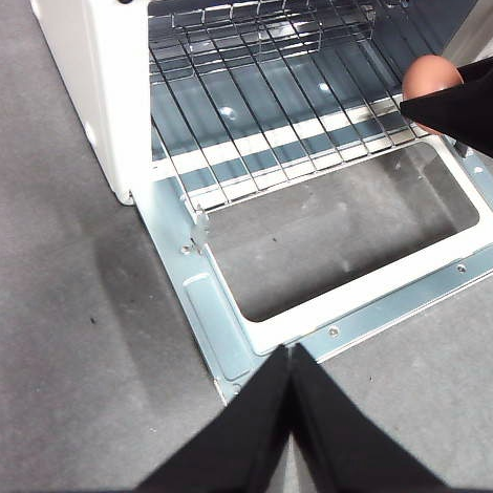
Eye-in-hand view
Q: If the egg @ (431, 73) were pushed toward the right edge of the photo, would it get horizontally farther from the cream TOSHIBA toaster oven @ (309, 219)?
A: yes
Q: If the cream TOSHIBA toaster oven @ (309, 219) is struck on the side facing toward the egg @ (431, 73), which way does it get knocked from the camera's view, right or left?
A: left
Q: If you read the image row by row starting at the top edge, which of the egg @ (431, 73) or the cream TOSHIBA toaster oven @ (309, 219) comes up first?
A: the egg
